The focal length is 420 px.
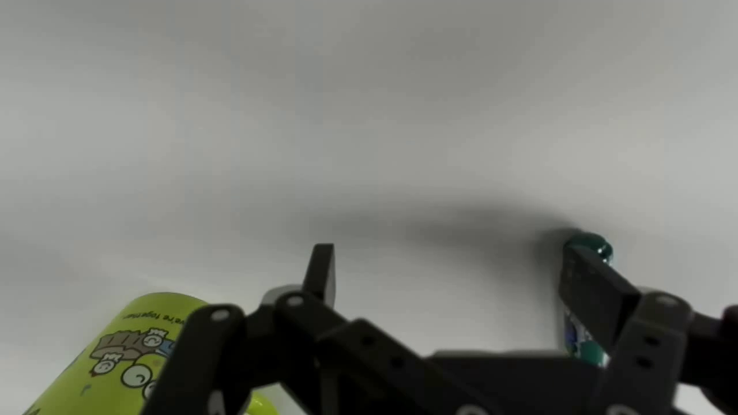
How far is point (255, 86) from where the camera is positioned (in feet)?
0.58

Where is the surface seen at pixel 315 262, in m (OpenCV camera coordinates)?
(-0.018, 0.017, 0.139)

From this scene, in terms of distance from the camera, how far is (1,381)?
29.5 cm

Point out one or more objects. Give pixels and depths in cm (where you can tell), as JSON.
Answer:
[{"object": "mug", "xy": [121, 357], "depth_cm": 19.5}, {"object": "marker", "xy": [587, 242]}]

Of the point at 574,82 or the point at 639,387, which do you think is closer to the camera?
the point at 639,387

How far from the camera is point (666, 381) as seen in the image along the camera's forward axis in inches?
3.12

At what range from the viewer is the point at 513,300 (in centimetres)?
21.7

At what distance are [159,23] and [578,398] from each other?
0.19m

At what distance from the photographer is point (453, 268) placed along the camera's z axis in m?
0.21

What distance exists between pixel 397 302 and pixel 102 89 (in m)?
0.17

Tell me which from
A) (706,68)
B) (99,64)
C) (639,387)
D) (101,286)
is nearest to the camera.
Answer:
(639,387)

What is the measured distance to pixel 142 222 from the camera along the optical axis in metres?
0.22

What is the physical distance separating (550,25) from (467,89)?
0.118ft

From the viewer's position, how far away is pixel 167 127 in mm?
189

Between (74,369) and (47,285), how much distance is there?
0.08m

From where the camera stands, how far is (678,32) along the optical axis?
0.15m

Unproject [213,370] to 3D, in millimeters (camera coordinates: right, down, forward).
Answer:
(-33, 34, 89)

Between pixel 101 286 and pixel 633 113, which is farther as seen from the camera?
pixel 101 286
